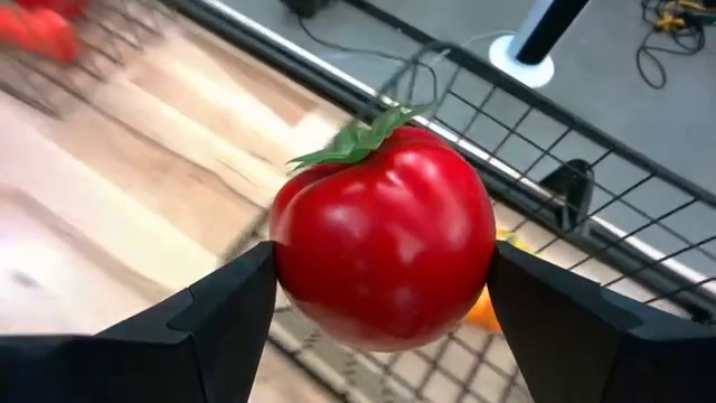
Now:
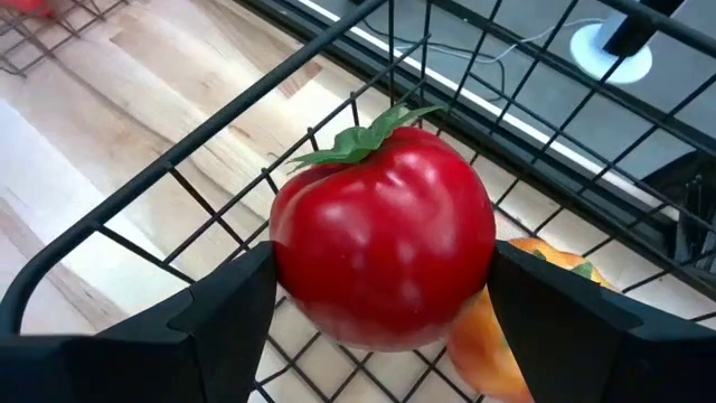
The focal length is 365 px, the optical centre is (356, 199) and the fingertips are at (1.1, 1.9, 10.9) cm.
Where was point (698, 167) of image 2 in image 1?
[573, 171]
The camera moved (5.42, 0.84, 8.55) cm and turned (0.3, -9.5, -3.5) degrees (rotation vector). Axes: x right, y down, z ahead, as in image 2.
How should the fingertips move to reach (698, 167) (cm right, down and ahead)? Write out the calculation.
Same point in image 1: (573, 171)
Lens distortion: small
Corrected for the turn = (573, 171) rotated by (-0.3, 9.5, 3.5) degrees = (666, 186)
Shift in x = 666 - 698 = -32 px
Pixels from centre = 666 - 356 = 310 px
Depth = (focal length · move right - pixels from centre · move ahead) / shift = (365 · 5.42 - 310 · 8.55) / (-32) = (1978.3 - 2650.5) / (-32) = -672.2 / (-32) = 21.0 cm
Right of the camera ≈ 20.0 cm
Down from the camera ≈ -1.8 cm
From the fingertips = (right, down, depth) - fingertips = (20.0, -1.8, 21.0) - (1.1, 1.9, 10.9) = (18.9, -3.7, 10.1) cm
Between the fingers? no
